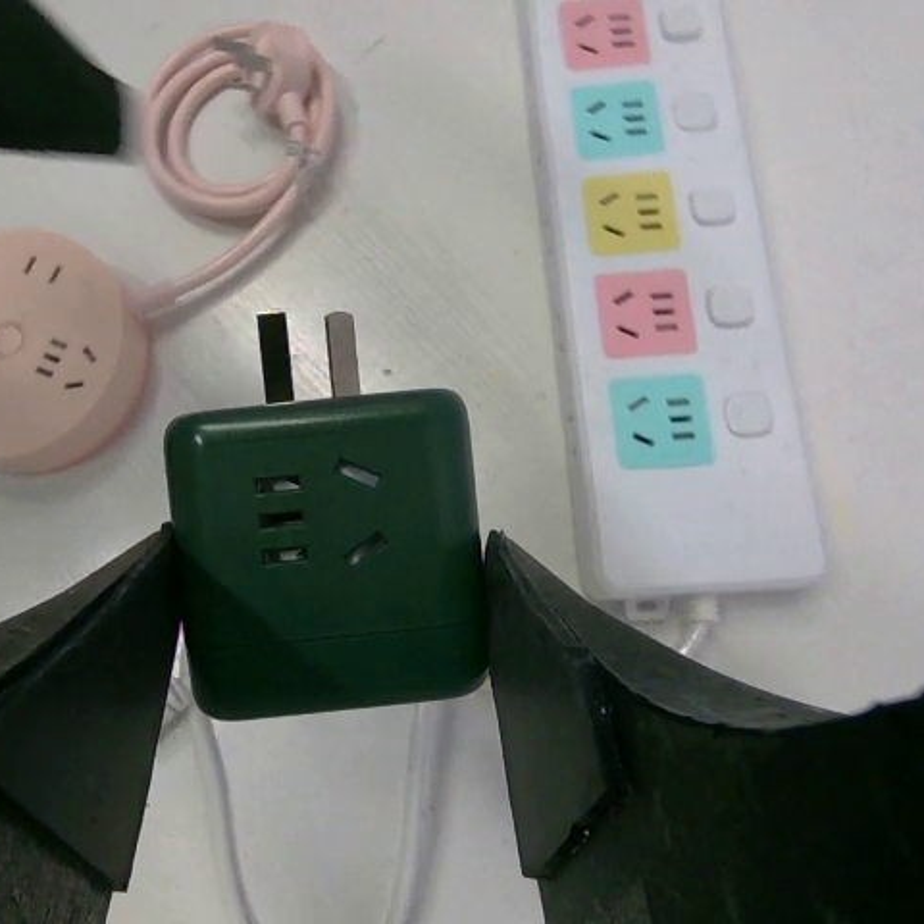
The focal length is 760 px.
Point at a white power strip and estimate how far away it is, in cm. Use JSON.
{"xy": [672, 289], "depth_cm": 28.2}
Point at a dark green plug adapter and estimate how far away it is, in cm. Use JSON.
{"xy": [322, 559], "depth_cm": 13.4}
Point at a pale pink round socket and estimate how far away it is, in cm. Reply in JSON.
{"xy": [16, 372], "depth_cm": 30.3}
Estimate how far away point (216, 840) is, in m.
0.28
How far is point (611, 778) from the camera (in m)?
0.07
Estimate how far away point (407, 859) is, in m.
0.27
